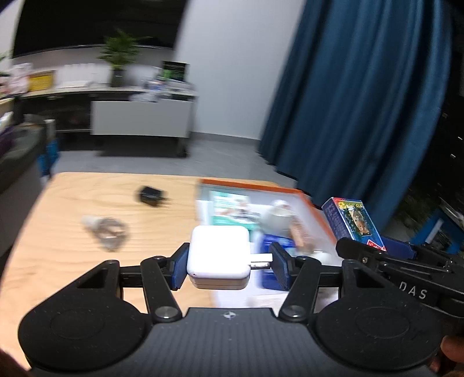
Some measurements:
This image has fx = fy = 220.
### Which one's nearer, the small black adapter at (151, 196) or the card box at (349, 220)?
The nearer one is the card box.

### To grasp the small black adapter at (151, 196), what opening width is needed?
Looks like 0.036 metres.

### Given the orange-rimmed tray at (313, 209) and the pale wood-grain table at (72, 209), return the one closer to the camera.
The closer one is the pale wood-grain table.

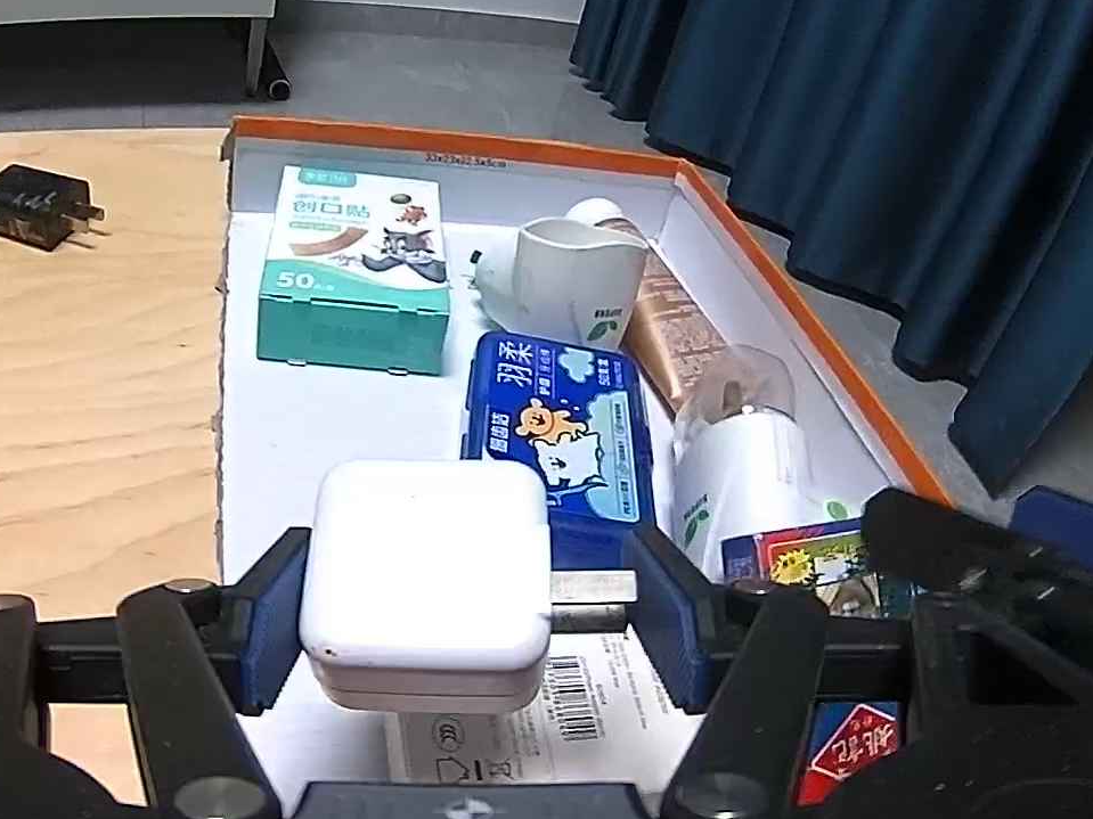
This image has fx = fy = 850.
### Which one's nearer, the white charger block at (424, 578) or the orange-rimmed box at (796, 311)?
The nearer one is the white charger block.

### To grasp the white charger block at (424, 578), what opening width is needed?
Looks like 0.038 metres.

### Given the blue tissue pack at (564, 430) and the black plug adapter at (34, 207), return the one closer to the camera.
The closer one is the blue tissue pack.

